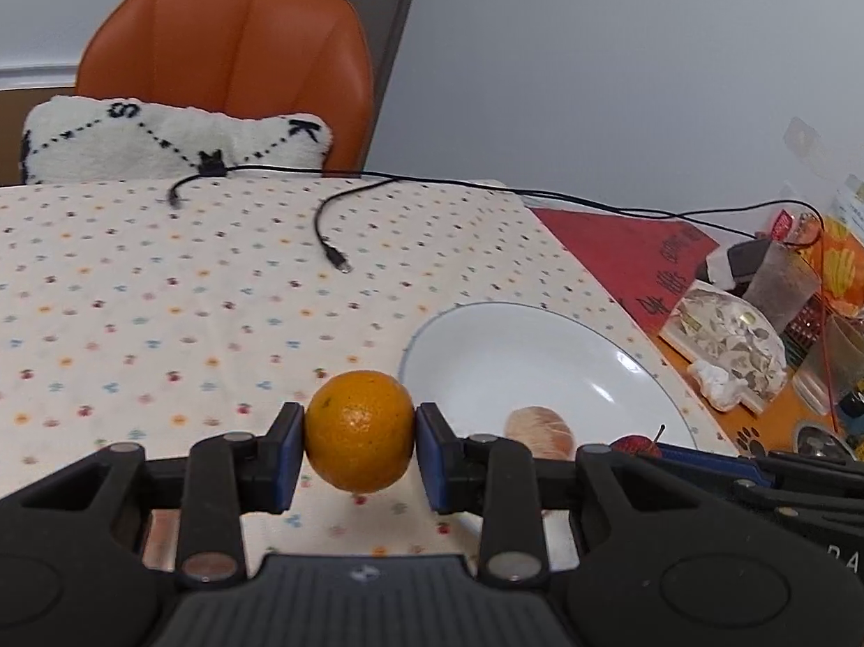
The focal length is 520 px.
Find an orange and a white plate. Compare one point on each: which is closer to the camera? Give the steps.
Orange: pixel (359, 430), depth ≈ 13.8 cm
White plate: pixel (543, 357), depth ≈ 34.6 cm
Depths: 13.8 < 34.6
Answer: orange
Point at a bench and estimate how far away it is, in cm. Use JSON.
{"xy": [103, 273], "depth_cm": 33.1}
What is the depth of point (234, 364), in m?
0.30
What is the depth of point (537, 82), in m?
1.15
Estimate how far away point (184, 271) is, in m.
0.35
